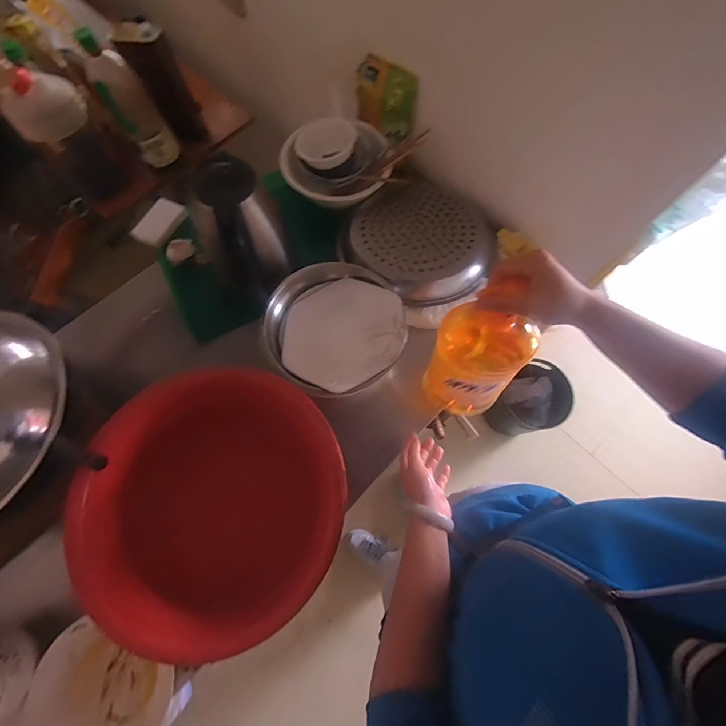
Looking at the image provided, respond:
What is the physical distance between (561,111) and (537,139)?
7.2cm

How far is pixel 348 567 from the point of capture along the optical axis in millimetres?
1228

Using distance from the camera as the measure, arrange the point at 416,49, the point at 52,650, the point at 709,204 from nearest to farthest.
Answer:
the point at 52,650, the point at 709,204, the point at 416,49

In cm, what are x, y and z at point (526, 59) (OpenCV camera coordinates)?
(27.8, -51.4, 60.5)

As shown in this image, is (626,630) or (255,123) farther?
(255,123)

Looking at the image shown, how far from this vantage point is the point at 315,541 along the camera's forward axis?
0.485m

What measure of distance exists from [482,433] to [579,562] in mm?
1311

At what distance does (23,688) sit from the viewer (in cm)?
44.1

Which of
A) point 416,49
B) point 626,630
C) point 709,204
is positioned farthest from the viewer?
point 416,49

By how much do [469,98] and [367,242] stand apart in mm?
385

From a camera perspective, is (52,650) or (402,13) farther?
(402,13)

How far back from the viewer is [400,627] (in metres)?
0.362

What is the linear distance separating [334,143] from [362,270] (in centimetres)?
27.0

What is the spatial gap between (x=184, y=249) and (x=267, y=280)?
221mm

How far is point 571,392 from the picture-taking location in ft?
3.810

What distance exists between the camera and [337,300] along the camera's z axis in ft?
1.977

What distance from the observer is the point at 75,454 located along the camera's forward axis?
18.09 inches

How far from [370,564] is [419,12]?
4.517ft

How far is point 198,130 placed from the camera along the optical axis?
91.8cm

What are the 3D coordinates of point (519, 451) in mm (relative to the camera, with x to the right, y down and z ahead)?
(622, 354, 1420)

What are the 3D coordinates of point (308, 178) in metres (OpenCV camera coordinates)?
(-0.103, -0.353, 0.681)

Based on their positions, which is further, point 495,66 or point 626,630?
point 495,66

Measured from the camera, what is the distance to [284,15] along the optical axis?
0.792m
